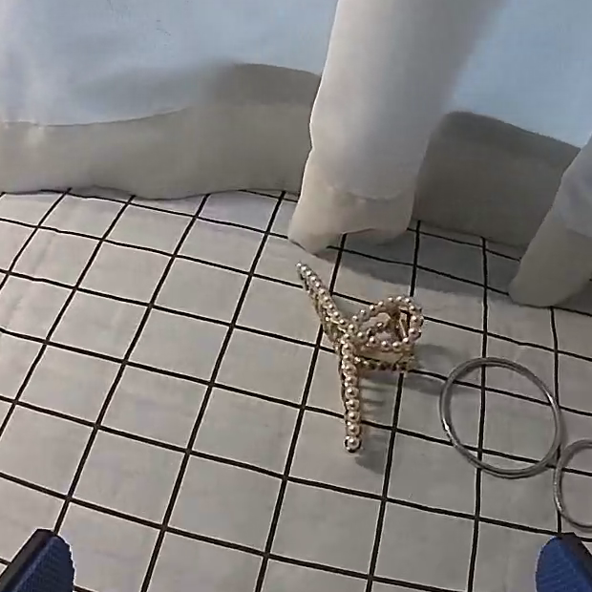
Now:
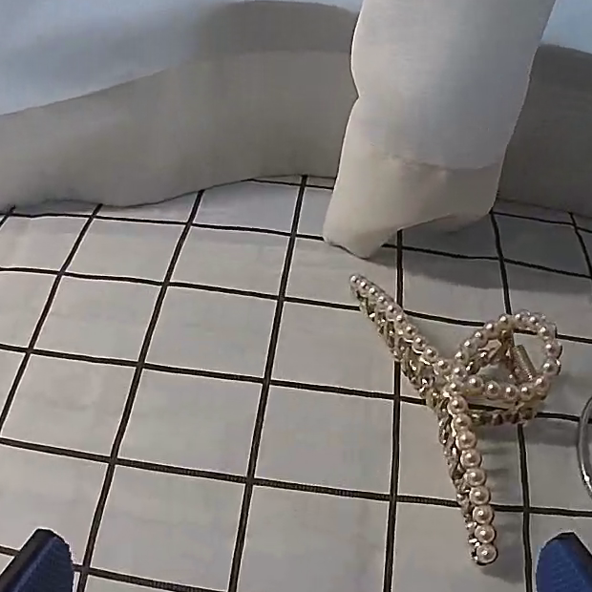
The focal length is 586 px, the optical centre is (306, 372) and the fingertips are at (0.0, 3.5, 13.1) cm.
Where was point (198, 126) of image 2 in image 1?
[210, 149]
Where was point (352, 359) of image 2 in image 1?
[291, 318]
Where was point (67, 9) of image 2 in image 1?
[130, 58]
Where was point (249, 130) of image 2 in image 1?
[246, 156]
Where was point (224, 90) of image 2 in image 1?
[231, 125]
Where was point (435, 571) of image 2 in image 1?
[322, 456]
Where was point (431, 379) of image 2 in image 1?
[336, 334]
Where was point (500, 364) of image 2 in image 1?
[392, 332]
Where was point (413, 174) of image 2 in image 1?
[341, 198]
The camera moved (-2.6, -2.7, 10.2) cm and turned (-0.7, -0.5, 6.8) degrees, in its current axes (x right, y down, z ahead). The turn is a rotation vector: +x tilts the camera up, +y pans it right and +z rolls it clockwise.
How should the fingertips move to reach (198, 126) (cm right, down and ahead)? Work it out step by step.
Same point in image 1: (210, 149)
Lens distortion: significant, but it mostly cancels in the depth
With the camera's turn undone = (210, 149) rotated by (0.7, 0.5, -6.8) degrees = (189, 154)
Parallax in y = 154 − 126 = 28 px
Pixels from centre = 154 − 372 = -218 px
Depth = (focal length × move down − pixels from centre × move ahead) ÷ parallax = (586 × (-2.7) − (-218) × 10.2) ÷ 28 = (-1582.2 − (-2223.6)) ÷ 28 = 641.4 ÷ 28 = 22.9 cm
Right of the camera ≈ -4.6 cm
Down from the camera ≈ -10.4 cm
From the fingertips = (right, down, depth) − fingertips = (-4.6, -10.4, 22.9) − (0.0, 3.5, 13.1) = (-4.6, -13.9, 9.8) cm
Would closing now pinch that exact spot? no
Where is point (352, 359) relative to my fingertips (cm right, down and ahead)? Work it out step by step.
Same point in image 1: (291, 318)
Lens distortion: small
With the camera's turn undone = (291, 318) rotated by (0.7, 0.5, -6.8) degrees = (289, 313)
Parallax in x = 289 − 352 = -63 px
Pixels from centre = 289 − 306 = -17 px
Depth = (focal length × move right − pixels from centre × move ahead) ÷ parallax = (586 × (-2.6) − (-17) × 10.2) ÷ (-63) = (-1523.6 − (-173.4)) ÷ (-63) = -1350.2 ÷ (-63) = 21.4 cm
Right of the camera = (x − centre x) × depth ÷ focal length = (352 − 306) × 21.4 ÷ 586 = 1.7 cm
Down from the camera = (y − centre y) × depth ÷ focal length = (359 − 372) × 21.4 ÷ 586 = -0.5 cm
From the fingertips = (right, down, depth) − fingertips = (1.7, -0.5, 21.4) − (0.0, 3.5, 13.1) = (1.7, -4.0, 8.3) cm
Would closing now pinch that exact spot? no
